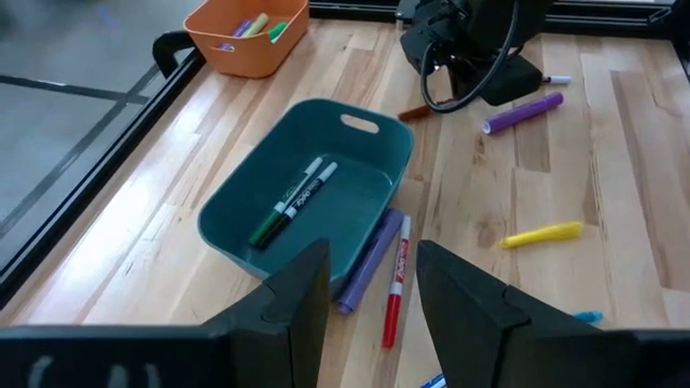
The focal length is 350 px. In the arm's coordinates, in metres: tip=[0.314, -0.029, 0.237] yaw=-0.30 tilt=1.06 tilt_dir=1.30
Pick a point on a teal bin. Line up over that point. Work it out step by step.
Teal bin: at (313, 134)
Where the gripper would land: below the image
Offset right in the image ≈ -0.060 m
Offset up in the image ≈ 0.272 m
Image right, in the arm's axes = (cos(yaw), sin(yaw)) = (cos(-0.30), sin(-0.30)) = (0.955, -0.296)
Image up, in the arm's axes = (-sin(yaw), cos(yaw)) = (0.296, 0.955)
Move = offset right × image right + offset up × image up = -0.060 × (0.955, -0.296) + 0.272 × (0.296, 0.955) = (0.023, 0.278) m
Target = tip + move = (0.314, -0.029) + (0.023, 0.278) = (0.337, 0.249) m
Length of the move = √(0.023² + 0.278²) = 0.279 m
Lined up before moving (within 0.02 m)? 0.279 ≥ 0.02, so no
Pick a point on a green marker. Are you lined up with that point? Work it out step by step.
Green marker: at (307, 172)
Where the gripper would land: below the image
Offset right in the image ≈ -0.068 m
Offset up in the image ≈ 0.239 m
Image right, in the arm's axes = (cos(yaw), sin(yaw)) = (cos(-0.30), sin(-0.30)) = (0.955, -0.296)
Image up, in the arm's axes = (-sin(yaw), cos(yaw)) = (0.296, 0.955)
Move = offset right × image right + offset up × image up = -0.068 × (0.955, -0.296) + 0.239 × (0.296, 0.955) = (0.006, 0.248) m
Target = tip + move = (0.314, -0.029) + (0.006, 0.248) = (0.320, 0.219) m
Length of the move = √(0.006² + 0.248²) = 0.248 m
Lined up (within 0.02 m)? 0.248 ≥ 0.02, so no
